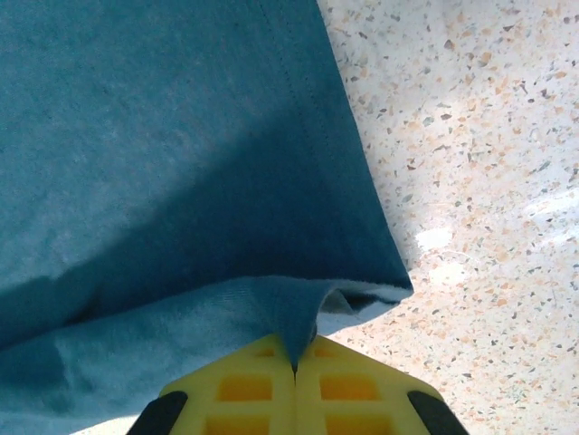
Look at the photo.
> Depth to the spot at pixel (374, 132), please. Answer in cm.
14 centimeters
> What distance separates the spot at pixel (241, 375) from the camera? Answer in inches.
3 inches
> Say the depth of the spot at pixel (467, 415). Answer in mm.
189 millimeters
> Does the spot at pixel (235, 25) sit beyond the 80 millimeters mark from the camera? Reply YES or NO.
YES
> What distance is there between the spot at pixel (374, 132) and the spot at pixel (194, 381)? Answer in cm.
11 centimeters
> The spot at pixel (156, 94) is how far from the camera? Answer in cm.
13 centimeters
